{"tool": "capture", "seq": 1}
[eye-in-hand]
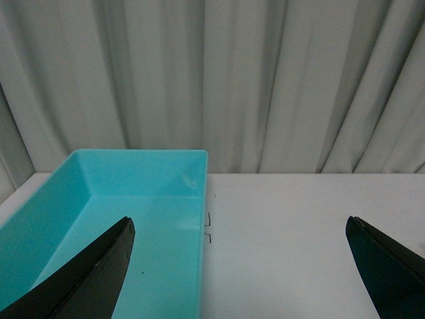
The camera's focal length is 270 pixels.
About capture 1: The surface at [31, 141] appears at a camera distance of 0.546 m.
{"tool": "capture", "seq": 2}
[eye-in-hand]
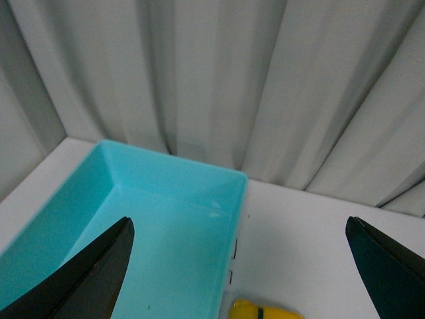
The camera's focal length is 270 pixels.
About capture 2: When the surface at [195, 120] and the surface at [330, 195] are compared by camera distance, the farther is the surface at [330, 195].
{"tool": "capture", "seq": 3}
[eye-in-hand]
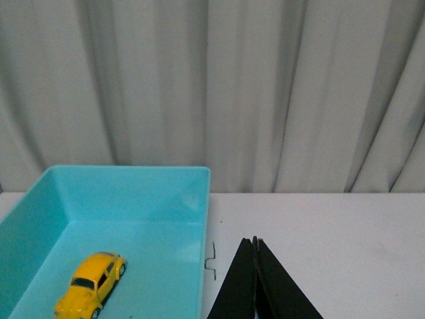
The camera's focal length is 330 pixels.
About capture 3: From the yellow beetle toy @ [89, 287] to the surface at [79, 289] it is 0.012 m.
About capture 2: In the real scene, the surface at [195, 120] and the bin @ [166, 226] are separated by 0.179 m, point to point.
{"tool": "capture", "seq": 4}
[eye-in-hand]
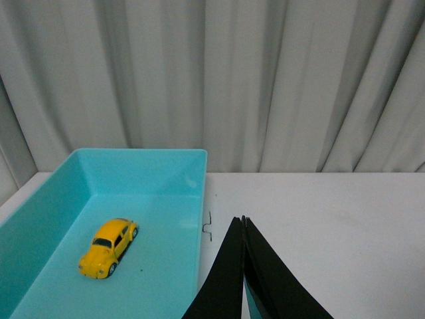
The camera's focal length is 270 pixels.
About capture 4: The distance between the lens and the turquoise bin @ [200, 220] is 0.327 m.
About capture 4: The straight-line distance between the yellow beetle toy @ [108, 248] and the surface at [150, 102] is 0.265 m.
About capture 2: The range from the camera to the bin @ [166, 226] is 0.435 m.
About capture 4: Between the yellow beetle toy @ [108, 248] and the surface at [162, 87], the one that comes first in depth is the yellow beetle toy @ [108, 248].
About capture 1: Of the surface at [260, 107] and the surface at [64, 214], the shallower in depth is the surface at [64, 214].
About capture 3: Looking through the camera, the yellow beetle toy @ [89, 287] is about 0.374 m away.
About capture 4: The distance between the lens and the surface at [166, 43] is 0.436 m.
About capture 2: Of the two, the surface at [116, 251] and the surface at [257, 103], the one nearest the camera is the surface at [116, 251].
